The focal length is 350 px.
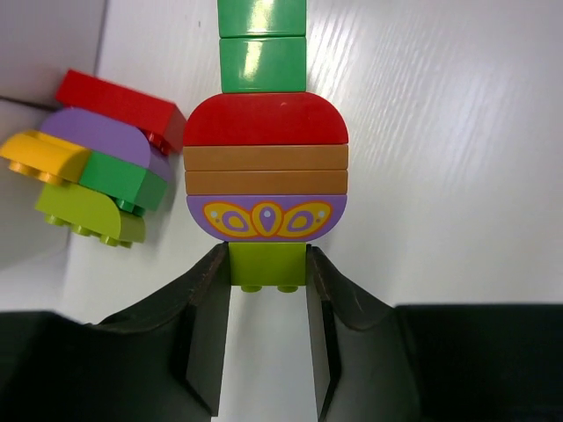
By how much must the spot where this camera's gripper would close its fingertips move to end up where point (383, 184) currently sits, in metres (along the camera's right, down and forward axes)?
(0.065, -0.035, 0.054)

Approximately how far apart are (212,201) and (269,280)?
1.59 inches

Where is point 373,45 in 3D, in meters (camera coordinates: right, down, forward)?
(0.050, -0.095, 0.195)

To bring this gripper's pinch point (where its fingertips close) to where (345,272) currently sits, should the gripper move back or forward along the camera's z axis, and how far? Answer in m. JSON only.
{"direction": "forward", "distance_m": 0.062}

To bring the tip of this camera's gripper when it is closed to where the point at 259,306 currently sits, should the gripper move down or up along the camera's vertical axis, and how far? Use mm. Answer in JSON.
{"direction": "down", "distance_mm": 42}

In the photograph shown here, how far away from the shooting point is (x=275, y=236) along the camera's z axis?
13.8 cm

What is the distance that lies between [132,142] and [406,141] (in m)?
0.152

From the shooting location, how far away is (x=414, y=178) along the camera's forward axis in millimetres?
201

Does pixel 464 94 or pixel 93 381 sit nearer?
pixel 93 381

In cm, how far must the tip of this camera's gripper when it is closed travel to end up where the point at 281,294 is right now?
7.6

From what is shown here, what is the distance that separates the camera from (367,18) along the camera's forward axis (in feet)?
0.635

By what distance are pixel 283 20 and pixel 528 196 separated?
0.553ft

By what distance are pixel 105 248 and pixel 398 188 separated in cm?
19.1

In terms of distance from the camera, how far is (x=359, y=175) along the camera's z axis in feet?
0.669

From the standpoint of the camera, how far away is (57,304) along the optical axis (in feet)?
0.770

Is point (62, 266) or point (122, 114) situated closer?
point (122, 114)

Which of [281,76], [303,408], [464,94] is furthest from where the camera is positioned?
[303,408]

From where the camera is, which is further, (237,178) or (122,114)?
(122,114)

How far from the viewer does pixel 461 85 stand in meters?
0.192

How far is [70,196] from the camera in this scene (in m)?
0.174

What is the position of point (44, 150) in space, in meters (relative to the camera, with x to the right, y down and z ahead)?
(-0.117, -0.029, 0.165)

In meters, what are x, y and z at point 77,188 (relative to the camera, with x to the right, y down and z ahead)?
(-0.106, -0.012, 0.175)

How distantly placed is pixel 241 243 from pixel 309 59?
12.2cm

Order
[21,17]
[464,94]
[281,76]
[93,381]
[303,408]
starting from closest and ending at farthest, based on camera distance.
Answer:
[93,381], [281,76], [21,17], [464,94], [303,408]

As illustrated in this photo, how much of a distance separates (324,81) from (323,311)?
0.503 ft

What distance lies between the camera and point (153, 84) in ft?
0.691

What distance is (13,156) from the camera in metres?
0.162
